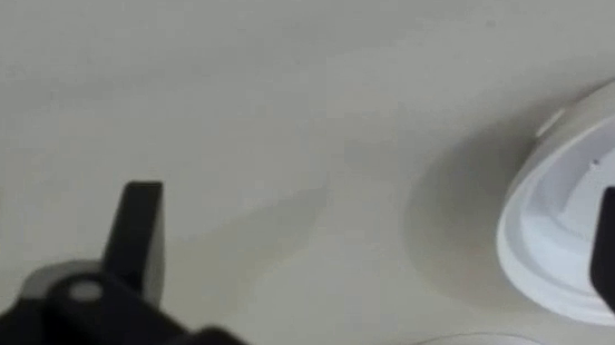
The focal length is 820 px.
**Question:** Tell me if point column 361, row 15 is beyond 4.4in from the camera.
**Answer:** yes

**Question:** Tell me if point column 279, row 95 is beyond 20in from the camera.
**Answer:** no

**Question:** Tell me if point column 39, row 304 is beyond 7in from the camera.
**Answer:** no

**Question:** Tell me if point column 181, row 41 is beyond 10in from the camera.
**Answer:** no

**Question:** Tell me if point column 584, row 65 is beyond 4in from the camera.
**Answer:** yes

**Question:** Tell me if point column 419, row 216 is beyond 6in from the camera.
**Answer:** yes

**Question:** What's the camera depth reading for point column 182, row 92?
**Answer:** 8.0in

